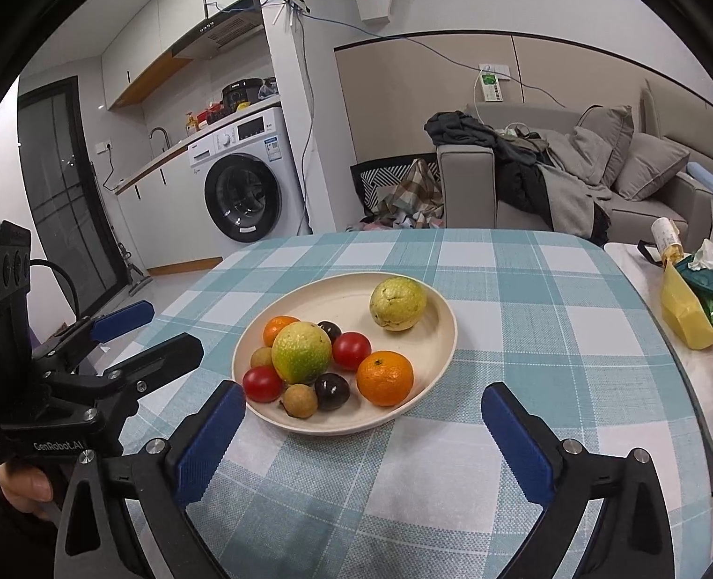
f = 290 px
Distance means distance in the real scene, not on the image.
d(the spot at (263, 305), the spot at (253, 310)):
1.4 centimeters
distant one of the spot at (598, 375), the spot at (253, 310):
the spot at (253, 310)
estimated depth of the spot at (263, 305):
36.1 centimeters
